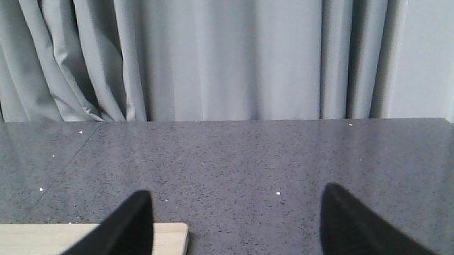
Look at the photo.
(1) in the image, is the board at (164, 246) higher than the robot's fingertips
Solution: no
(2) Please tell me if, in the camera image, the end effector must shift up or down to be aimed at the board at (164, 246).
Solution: down
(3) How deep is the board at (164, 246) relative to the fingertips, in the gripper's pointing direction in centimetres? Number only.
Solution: 23.0
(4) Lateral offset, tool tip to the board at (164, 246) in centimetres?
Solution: 7.8 to the left
